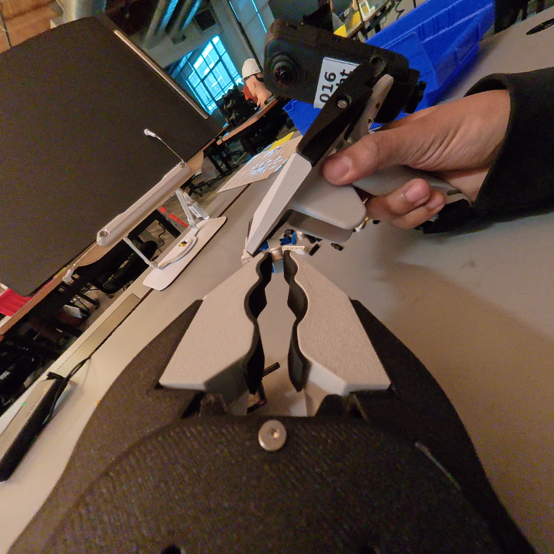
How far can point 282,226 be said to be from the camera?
7.10 inches

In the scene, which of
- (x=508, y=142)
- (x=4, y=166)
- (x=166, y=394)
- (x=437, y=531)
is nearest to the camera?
(x=437, y=531)

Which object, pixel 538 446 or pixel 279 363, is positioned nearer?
pixel 538 446

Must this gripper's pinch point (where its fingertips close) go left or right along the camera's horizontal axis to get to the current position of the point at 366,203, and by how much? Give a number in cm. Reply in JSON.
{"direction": "right", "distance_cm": 7.1}

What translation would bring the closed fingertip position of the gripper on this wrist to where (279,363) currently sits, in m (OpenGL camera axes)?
(0.002, -0.089, -0.049)

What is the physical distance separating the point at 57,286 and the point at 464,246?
1.894m

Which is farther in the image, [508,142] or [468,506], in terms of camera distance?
[508,142]

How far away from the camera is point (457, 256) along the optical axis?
178 millimetres

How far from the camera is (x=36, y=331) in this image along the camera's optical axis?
240.0cm

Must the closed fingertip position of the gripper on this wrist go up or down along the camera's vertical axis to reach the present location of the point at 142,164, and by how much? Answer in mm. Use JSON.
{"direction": "up", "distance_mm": 192}

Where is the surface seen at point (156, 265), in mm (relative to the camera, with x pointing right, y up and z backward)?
(-281, 26, -542)

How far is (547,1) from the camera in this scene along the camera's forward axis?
1.855 metres

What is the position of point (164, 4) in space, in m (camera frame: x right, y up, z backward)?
(-2.227, 5.413, -4.617)

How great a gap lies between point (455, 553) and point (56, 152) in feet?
1.876

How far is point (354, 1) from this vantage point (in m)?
2.849

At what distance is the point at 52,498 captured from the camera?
0.147 feet

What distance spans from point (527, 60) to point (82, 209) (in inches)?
26.38

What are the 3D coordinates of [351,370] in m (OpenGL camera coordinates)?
(0.022, -0.027, -0.068)

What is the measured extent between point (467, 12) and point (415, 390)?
62.9 cm

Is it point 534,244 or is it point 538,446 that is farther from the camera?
point 534,244

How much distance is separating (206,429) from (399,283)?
0.182 m

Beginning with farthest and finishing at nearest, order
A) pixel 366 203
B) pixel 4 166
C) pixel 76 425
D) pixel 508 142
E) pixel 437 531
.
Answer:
pixel 4 166 → pixel 76 425 → pixel 366 203 → pixel 508 142 → pixel 437 531

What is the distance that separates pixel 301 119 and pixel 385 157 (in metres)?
0.451

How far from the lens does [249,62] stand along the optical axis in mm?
2363

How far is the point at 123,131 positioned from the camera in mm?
422

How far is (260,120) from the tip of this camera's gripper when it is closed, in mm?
2762

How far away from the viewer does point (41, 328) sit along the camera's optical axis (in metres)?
2.538
